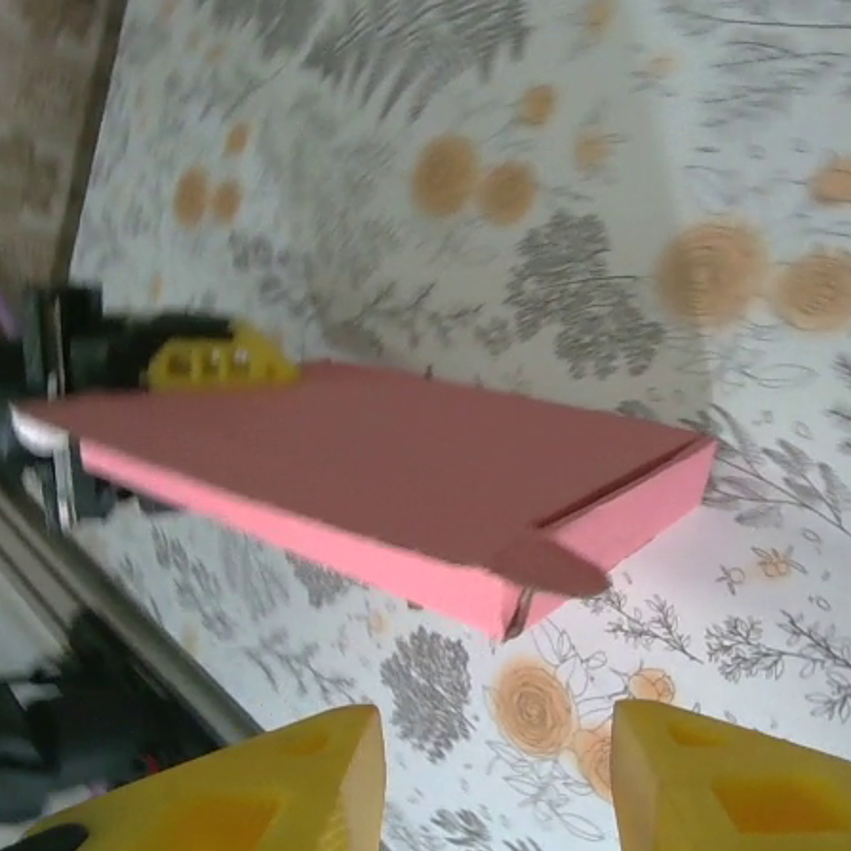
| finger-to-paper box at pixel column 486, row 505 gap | 9.8 cm |
